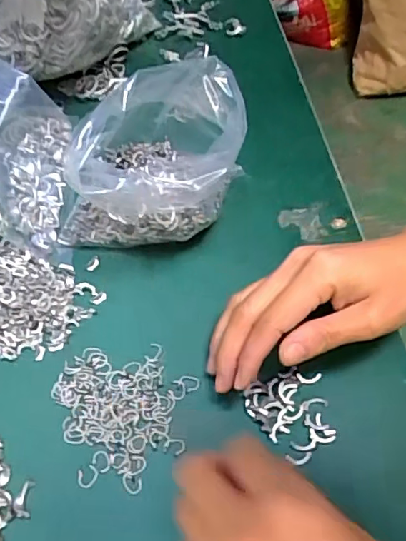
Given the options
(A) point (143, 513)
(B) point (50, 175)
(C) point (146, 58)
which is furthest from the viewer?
(C) point (146, 58)

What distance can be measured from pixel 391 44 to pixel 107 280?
50.73 inches

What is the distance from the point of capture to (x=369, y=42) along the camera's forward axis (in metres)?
1.531

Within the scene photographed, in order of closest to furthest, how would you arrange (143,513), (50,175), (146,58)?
(143,513)
(50,175)
(146,58)

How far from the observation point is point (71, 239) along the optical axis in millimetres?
372

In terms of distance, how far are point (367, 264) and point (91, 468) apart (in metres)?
0.186

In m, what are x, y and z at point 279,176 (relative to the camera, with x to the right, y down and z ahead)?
(0.055, -0.068, 0.408)

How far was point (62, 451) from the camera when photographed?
0.300 m

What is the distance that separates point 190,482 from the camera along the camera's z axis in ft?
0.734

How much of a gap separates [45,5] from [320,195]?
0.790 ft

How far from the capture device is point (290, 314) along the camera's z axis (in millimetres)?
282

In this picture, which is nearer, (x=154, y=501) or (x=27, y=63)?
(x=154, y=501)

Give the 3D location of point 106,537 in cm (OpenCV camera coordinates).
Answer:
(-5.1, 14.0, 27.6)

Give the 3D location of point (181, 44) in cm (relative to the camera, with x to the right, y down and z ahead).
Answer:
(-1.9, -19.8, 49.4)

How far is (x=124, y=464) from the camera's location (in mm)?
295

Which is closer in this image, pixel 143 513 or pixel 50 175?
pixel 143 513

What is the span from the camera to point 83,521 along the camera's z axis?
28.0cm

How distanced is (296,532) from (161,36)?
44.2 cm

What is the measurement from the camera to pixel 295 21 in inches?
64.81

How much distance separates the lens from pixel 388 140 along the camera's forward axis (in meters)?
1.398

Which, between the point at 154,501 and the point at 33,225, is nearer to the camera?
the point at 154,501

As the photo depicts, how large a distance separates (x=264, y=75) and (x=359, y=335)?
0.276 meters

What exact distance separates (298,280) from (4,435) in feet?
0.619
